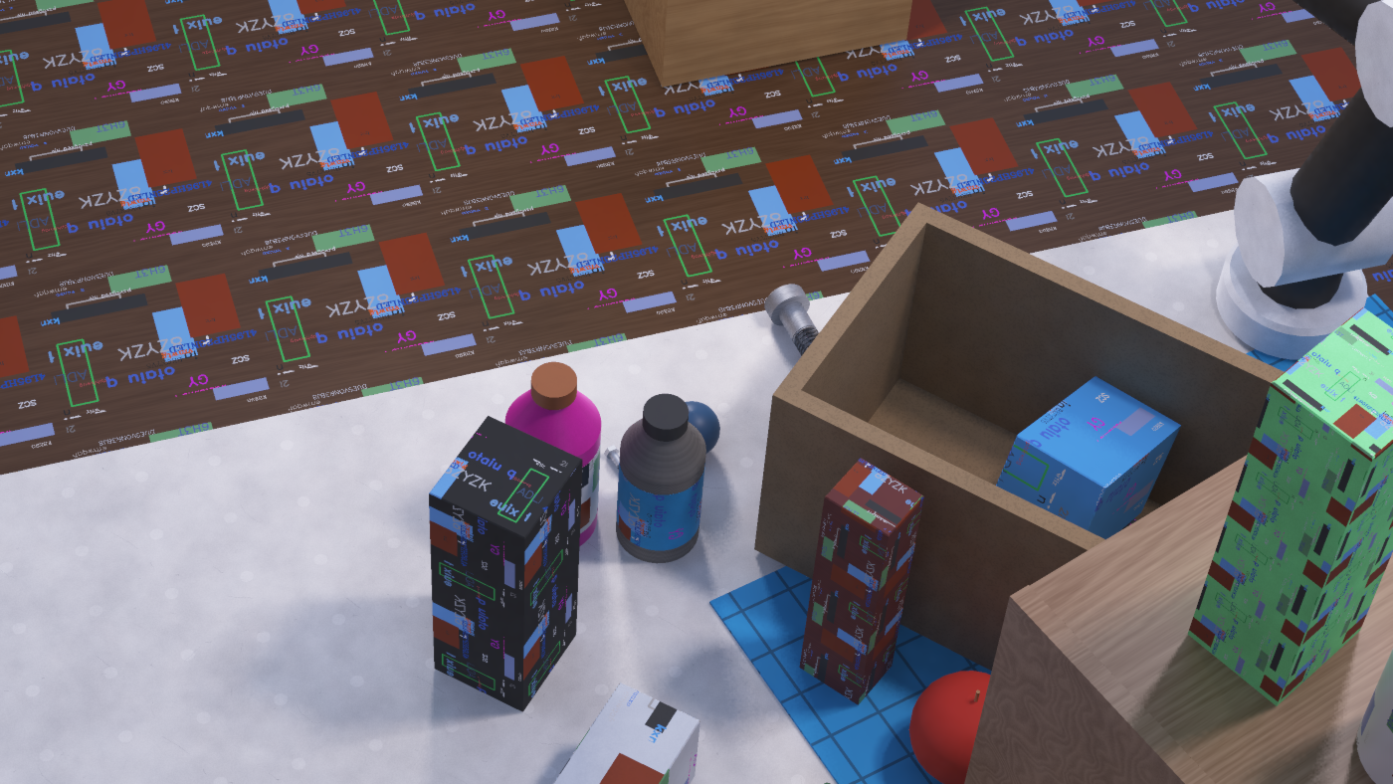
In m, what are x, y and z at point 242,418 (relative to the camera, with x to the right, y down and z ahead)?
(-0.444, 0.026, 2.812)

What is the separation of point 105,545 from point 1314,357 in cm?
91.2

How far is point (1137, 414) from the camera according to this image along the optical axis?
1.927m

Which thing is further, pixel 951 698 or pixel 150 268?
pixel 150 268

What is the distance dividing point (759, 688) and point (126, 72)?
1.465 metres

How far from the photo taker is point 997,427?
6.718ft

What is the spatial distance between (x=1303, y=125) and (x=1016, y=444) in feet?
4.594

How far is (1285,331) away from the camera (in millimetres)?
2080

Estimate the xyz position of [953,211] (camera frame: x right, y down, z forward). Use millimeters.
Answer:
(271, -191, 3034)

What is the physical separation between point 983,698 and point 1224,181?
4.536 feet

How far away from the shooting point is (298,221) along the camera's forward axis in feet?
9.766

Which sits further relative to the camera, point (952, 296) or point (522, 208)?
point (522, 208)

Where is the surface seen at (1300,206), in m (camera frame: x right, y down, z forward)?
(0.422, -0.130, 2.009)

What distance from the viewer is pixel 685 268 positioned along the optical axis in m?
2.965

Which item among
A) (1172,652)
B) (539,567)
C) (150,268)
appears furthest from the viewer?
(150,268)

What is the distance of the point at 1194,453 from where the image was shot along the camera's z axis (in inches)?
77.02

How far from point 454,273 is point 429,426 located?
929 mm

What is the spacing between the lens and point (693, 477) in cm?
190.2

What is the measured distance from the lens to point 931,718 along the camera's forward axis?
1.824 metres

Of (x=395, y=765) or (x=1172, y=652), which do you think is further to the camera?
(x=395, y=765)

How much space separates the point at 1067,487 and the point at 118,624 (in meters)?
0.632

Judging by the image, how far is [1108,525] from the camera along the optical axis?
6.237ft

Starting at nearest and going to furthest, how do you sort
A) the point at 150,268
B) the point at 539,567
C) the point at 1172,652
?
the point at 1172,652 < the point at 539,567 < the point at 150,268
